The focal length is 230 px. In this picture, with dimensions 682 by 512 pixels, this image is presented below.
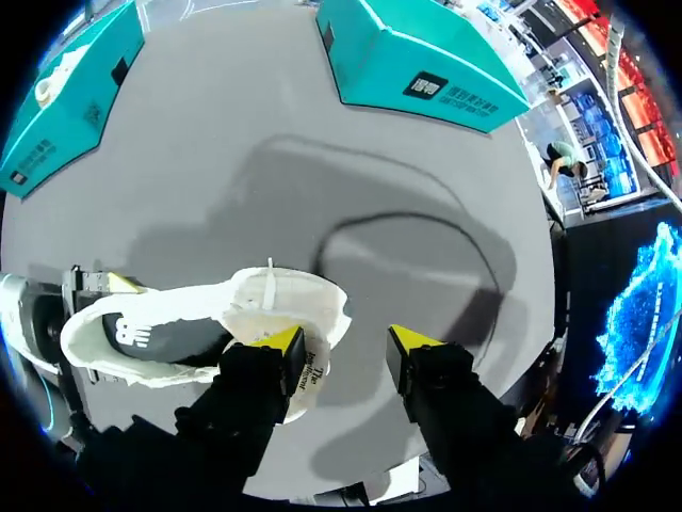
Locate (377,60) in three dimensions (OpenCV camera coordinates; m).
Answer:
(0.038, -0.219, 0.199)

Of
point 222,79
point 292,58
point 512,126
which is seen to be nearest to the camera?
point 222,79

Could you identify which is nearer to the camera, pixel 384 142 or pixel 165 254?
pixel 165 254

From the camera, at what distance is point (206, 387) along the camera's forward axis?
0.190m

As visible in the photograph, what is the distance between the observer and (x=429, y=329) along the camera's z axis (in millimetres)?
294

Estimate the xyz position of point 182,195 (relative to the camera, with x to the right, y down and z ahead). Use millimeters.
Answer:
(-190, -58, 209)

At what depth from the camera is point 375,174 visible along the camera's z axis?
291 millimetres

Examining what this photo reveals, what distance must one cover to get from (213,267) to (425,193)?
0.298 metres

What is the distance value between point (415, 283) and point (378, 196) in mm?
125

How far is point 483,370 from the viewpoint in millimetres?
328

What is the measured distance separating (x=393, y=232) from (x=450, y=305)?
14.7 cm

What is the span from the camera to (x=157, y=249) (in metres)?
0.193

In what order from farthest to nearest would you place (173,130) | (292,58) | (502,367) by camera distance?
1. (502,367)
2. (292,58)
3. (173,130)

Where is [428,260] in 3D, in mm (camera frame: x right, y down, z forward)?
(117, 21, 304)

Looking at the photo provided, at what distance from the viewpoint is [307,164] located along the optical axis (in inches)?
10.30

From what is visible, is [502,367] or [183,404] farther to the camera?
[502,367]

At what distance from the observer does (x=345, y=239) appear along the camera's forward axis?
10.53 inches

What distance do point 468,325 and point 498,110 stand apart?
402 millimetres

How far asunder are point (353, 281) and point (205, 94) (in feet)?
1.101

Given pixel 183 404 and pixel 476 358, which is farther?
pixel 476 358

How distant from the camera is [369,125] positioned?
0.298 meters

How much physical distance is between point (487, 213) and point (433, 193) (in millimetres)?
143

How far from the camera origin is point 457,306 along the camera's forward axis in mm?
316
